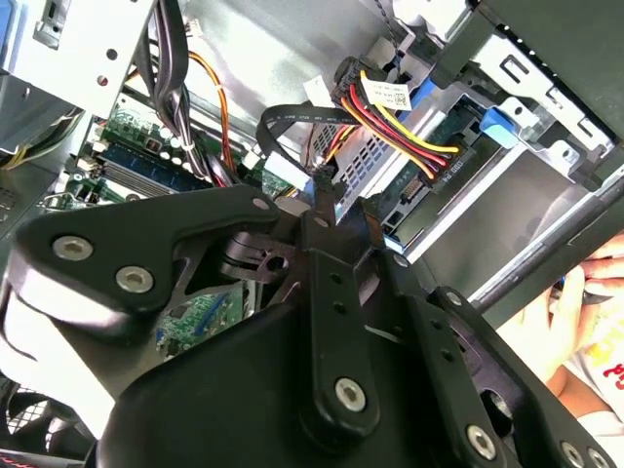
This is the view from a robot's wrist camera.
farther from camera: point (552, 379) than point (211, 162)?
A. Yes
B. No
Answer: A. Yes
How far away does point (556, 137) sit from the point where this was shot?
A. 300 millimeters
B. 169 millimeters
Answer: B. 169 millimeters
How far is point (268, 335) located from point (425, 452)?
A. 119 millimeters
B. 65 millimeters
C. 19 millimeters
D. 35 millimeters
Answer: D. 35 millimeters
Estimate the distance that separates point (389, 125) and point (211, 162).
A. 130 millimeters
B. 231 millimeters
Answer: A. 130 millimeters
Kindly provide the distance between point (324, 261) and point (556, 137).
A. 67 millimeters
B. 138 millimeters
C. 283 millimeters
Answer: B. 138 millimeters
